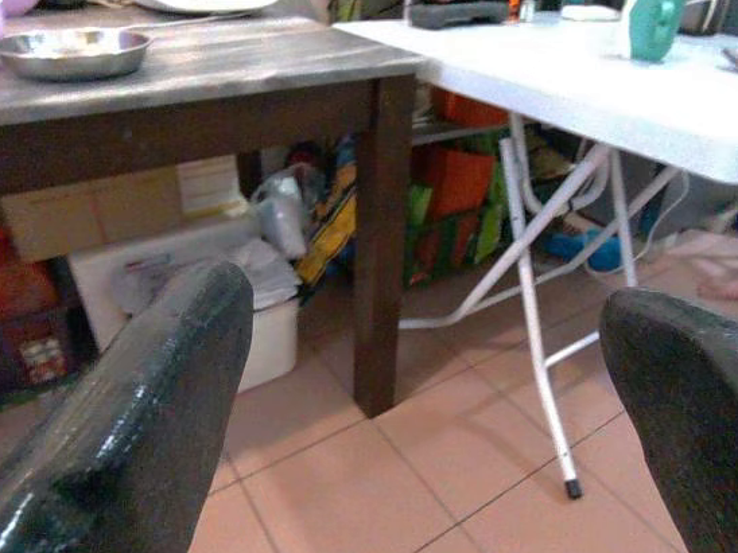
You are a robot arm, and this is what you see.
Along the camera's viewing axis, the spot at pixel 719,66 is 766 mm out.
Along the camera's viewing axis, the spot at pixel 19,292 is 1091 mm out.
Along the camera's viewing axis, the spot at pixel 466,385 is 1225 mm out.
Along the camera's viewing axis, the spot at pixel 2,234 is 1068 mm out.
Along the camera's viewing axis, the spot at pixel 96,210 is 1076 mm out.
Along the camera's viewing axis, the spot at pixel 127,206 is 1109 mm out.
